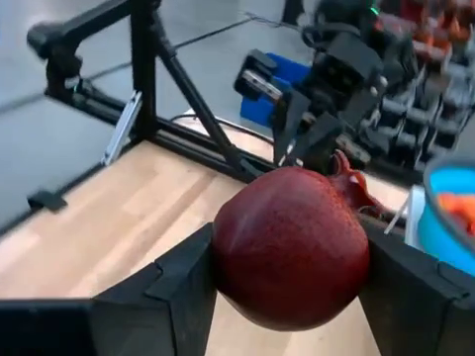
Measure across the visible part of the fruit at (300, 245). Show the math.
Physical size ≈ 3.9 cm
Edges: (250, 184), (348, 302)
Size in the image = √((348 - 250)² + (302 - 184)²) = 153 px
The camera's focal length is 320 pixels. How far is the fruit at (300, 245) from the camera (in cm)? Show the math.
Distance from the camera = focal length × physical size / size in the image = 320 × 3.9 / 153 = 8.2 cm
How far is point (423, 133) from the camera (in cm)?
192.7
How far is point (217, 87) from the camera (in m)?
2.71
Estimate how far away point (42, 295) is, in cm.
39.8
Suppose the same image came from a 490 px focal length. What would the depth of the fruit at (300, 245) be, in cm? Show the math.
Distance from the camera = focal length × physical size / size in the image = 490 × 3.9 / 153 = 12.5 cm
